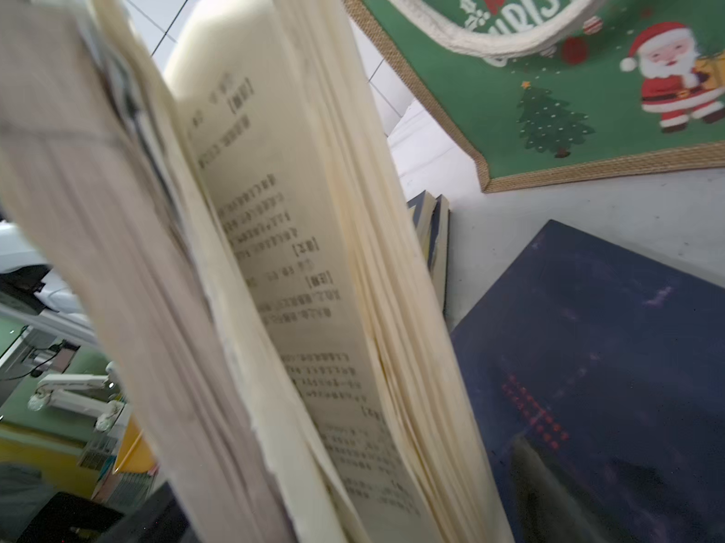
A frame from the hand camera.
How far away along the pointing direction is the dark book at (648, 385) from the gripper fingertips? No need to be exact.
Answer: 0.04 metres
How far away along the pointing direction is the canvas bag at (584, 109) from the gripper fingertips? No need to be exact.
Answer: 0.18 metres
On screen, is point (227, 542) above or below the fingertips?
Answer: below
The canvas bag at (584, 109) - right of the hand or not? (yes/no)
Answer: yes
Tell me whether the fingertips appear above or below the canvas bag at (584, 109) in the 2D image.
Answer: below
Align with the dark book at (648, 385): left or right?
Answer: right
